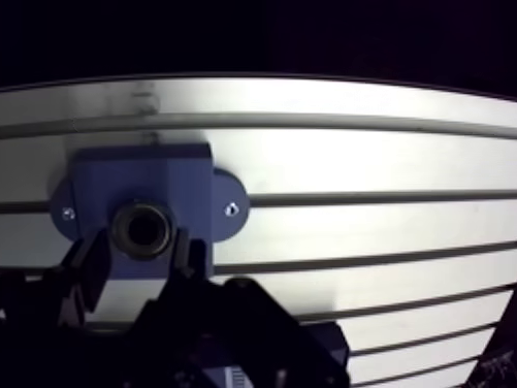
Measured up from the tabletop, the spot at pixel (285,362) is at fifteen centimetres.
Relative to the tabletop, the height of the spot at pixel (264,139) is zero centimetres.
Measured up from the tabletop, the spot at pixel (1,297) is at twelve centimetres.
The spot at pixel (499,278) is zero centimetres above the tabletop.
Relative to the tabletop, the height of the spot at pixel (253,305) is twelve centimetres.
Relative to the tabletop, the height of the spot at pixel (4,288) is eleven centimetres.
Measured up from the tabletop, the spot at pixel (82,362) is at fifteen centimetres.
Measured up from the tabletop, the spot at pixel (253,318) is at thirteen centimetres.
